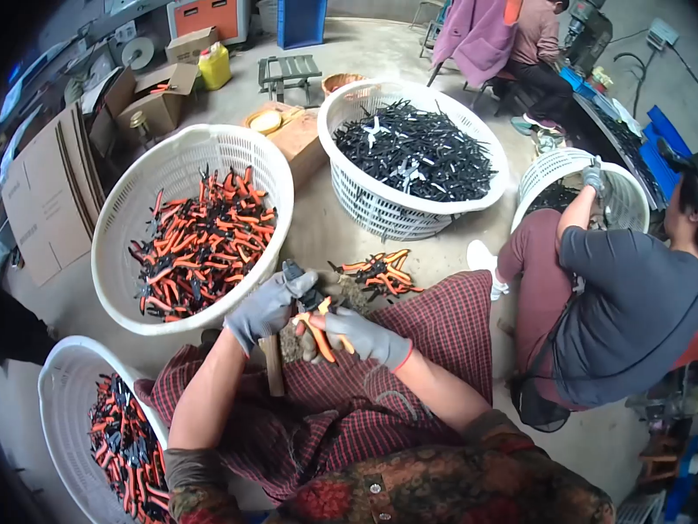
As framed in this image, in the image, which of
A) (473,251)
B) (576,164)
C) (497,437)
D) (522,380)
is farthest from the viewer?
(473,251)

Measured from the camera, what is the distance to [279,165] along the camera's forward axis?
2.186 feet

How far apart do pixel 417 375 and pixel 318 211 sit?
76.4 centimetres

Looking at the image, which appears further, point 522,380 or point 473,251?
point 473,251

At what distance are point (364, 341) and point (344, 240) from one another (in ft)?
2.088

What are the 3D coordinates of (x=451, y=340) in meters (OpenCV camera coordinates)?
(0.191, 0.146, 0.461)

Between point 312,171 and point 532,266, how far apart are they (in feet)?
2.834

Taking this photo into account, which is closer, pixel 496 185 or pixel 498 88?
pixel 496 185

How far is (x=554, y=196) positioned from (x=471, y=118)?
51.2 cm

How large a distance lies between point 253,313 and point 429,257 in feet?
2.546

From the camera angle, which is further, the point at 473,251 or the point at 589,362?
the point at 473,251

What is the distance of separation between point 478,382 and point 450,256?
61.5cm

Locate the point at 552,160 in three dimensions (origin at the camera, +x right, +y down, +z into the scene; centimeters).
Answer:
(75.4, -39.9, 75.0)

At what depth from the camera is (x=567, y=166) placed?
2.104 feet

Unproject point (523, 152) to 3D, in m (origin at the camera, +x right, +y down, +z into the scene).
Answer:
(1.093, -0.722, 1.350)

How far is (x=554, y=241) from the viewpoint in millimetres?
519

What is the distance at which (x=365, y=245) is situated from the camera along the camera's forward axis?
951 millimetres

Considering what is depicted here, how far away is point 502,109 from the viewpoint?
153.7 cm

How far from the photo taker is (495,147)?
0.839 m

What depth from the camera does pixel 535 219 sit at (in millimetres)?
566

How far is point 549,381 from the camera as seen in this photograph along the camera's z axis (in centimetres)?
49.1

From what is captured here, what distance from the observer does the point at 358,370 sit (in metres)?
0.538

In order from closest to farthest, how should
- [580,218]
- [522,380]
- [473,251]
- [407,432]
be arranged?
[407,432], [580,218], [522,380], [473,251]
